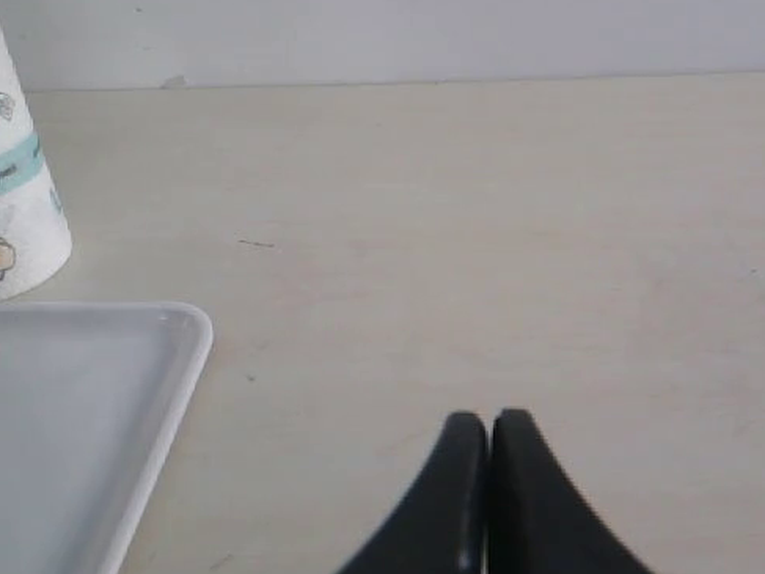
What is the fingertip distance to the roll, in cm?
The fingertips are 38.6 cm from the roll.

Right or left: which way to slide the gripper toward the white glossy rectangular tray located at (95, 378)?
Left, judging by the image.

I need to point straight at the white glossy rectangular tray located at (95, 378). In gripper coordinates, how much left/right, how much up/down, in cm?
It's 18.3 cm left and 10.6 cm down in the gripper's frame.

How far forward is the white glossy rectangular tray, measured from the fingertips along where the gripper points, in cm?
22.1 cm ahead.

